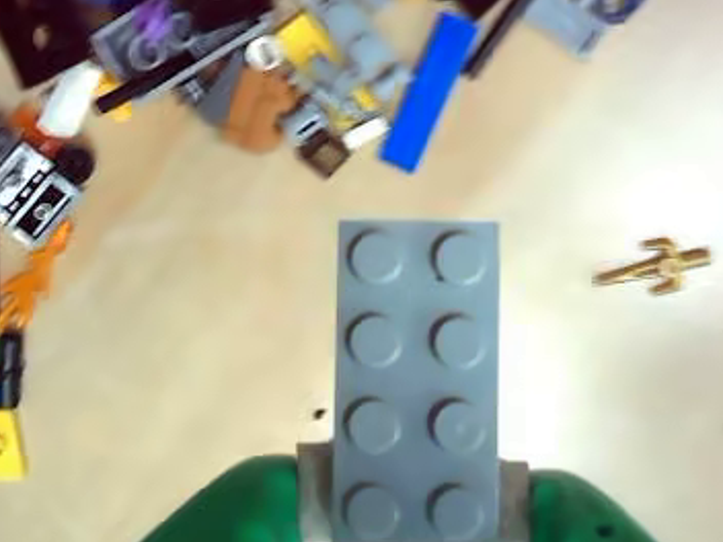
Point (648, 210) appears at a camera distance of 14.7 cm.
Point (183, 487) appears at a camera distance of 18.2 cm.
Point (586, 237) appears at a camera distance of 15.1 cm.
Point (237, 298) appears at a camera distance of 16.7 cm.
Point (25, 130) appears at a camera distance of 16.3 cm.
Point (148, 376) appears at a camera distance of 17.6 cm.
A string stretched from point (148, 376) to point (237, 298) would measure 3.2 cm.
